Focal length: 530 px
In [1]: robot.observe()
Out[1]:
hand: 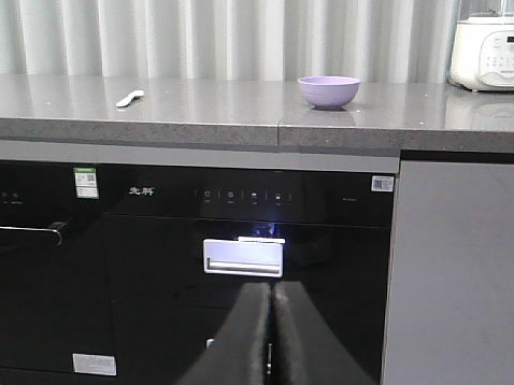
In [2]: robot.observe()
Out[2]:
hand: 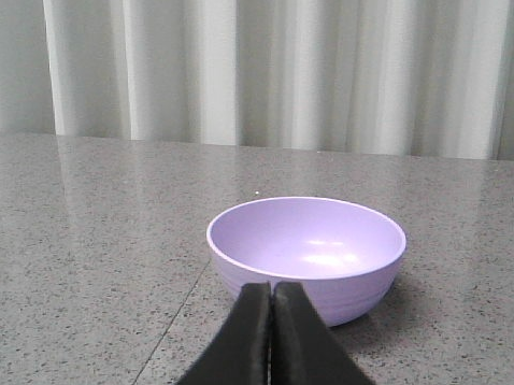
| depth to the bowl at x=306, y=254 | 0.41 m |
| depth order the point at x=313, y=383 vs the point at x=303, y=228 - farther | the point at x=303, y=228 |
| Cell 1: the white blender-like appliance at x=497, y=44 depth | 1.26 m |
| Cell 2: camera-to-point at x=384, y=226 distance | 0.38 m |
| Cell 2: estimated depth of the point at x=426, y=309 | 0.37 m |
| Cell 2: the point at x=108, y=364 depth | 0.32 m |
